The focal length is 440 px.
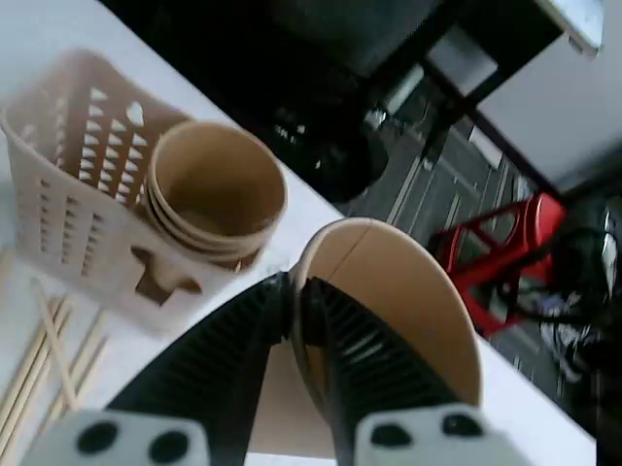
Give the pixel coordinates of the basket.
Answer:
(58, 166)

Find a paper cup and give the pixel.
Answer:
(412, 291)

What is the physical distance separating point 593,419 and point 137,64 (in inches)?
83.89

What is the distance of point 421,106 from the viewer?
2.132 meters

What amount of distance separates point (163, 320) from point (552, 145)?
237.2cm

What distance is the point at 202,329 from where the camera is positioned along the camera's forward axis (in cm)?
10.7

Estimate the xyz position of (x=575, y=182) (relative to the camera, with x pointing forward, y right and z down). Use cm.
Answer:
(231.7, 141.3, -23.5)

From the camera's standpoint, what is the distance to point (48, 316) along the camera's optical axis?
0.338 meters

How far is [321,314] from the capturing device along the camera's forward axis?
0.396ft

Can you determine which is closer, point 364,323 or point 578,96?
point 364,323

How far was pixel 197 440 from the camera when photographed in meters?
0.072

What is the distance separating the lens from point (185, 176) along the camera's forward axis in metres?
0.292

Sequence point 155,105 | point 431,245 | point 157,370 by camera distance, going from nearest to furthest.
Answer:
1. point 157,370
2. point 155,105
3. point 431,245

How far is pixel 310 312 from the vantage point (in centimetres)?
12.3

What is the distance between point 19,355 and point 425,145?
1.934 metres

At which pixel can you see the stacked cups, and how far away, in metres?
(212, 185), 0.307 metres

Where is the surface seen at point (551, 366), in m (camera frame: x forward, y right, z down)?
(1.822, 1.012, 0.574)

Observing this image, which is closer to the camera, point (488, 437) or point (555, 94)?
point (488, 437)

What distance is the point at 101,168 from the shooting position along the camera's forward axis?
335 mm

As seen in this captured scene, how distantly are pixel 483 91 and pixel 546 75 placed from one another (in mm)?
309
